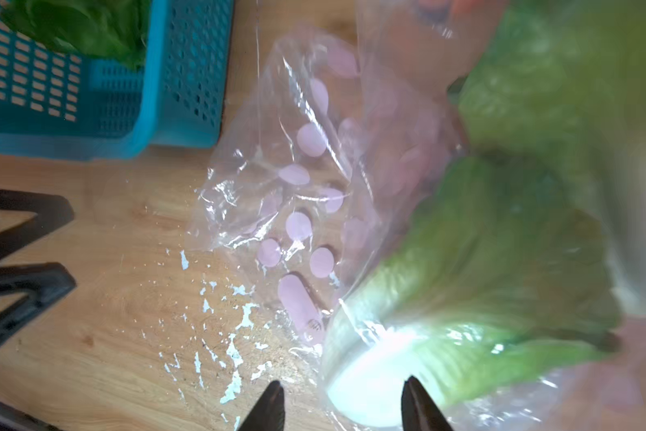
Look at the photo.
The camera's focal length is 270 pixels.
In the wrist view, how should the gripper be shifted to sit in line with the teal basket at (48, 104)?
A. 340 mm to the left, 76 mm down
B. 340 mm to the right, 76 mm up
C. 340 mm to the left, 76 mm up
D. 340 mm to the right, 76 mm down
C. 340 mm to the left, 76 mm up
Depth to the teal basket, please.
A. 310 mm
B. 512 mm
A. 310 mm
